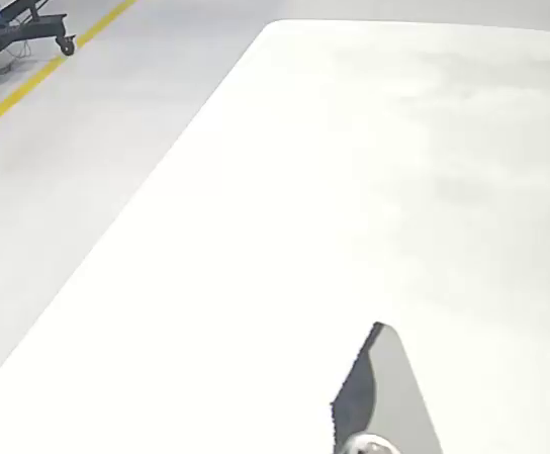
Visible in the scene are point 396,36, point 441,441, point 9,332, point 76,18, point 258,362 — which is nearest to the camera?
point 441,441

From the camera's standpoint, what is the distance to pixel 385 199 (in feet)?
1.685

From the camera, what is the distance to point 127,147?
1.725m

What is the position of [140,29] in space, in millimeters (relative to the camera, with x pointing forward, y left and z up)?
(2589, 685, 1035)

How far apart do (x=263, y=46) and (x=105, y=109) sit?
1.343 m

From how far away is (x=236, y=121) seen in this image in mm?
622

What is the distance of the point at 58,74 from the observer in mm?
2269

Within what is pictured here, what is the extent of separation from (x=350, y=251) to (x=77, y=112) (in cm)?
179.5

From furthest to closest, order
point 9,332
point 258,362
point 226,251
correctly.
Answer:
point 9,332
point 226,251
point 258,362

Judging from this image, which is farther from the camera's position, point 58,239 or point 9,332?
point 58,239

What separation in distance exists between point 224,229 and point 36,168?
1428 millimetres

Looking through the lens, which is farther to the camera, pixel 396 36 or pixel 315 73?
pixel 396 36

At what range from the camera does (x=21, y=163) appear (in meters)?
1.678

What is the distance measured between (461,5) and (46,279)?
210.7 cm

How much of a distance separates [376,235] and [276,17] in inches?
89.13

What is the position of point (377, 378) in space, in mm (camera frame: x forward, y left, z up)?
(114, -22, -33)

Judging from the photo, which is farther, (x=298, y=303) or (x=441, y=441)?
(x=298, y=303)

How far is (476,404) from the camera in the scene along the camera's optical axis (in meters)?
0.351

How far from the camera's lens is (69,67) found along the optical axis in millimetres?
2307

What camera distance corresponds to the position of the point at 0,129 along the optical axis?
6.173ft

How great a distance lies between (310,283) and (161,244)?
139 mm

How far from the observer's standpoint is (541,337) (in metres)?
0.398

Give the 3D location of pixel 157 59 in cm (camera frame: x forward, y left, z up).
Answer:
(227.4, 52.4, 77.0)
